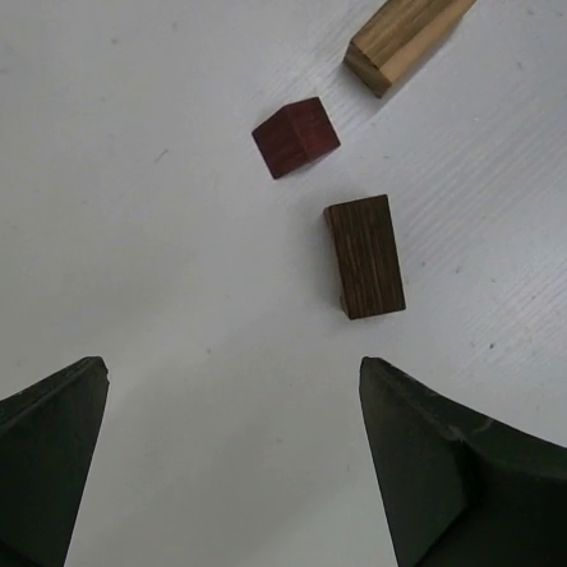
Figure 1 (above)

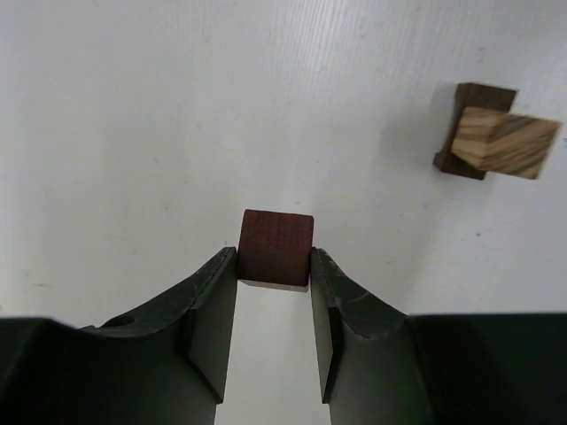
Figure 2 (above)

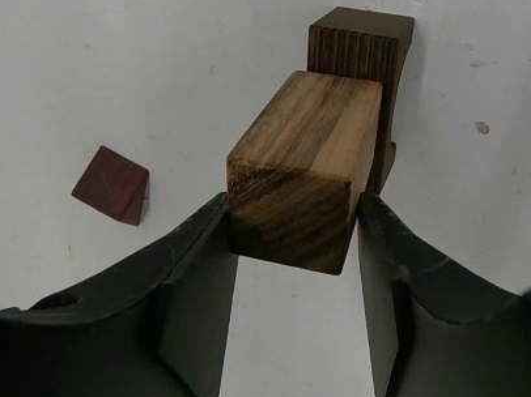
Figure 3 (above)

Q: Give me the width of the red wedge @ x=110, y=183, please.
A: 0.034 meters
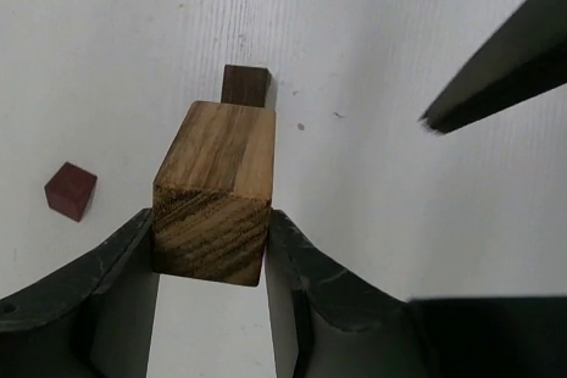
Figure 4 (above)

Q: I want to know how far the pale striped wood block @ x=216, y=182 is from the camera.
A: 0.124 meters
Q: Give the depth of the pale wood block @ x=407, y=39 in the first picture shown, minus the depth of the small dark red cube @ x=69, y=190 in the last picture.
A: -0.128 meters
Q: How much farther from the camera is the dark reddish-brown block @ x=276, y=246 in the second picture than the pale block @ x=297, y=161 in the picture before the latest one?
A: 0.020 meters
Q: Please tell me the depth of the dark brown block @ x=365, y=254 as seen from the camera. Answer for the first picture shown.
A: 0.253 meters
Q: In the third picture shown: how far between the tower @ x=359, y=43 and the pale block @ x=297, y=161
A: 0.057 meters
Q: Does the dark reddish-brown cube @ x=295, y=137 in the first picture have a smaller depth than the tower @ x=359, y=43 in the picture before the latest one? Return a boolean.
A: false
